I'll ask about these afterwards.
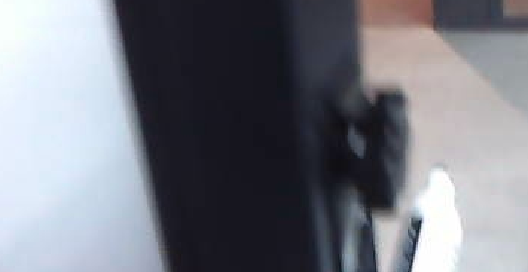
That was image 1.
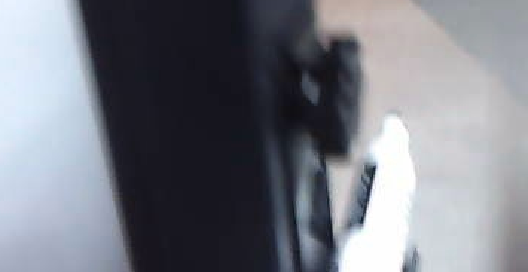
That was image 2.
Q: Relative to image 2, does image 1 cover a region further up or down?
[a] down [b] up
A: [b] up
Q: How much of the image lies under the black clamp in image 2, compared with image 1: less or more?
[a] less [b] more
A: [b] more
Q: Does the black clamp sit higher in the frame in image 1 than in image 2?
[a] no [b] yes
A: [a] no
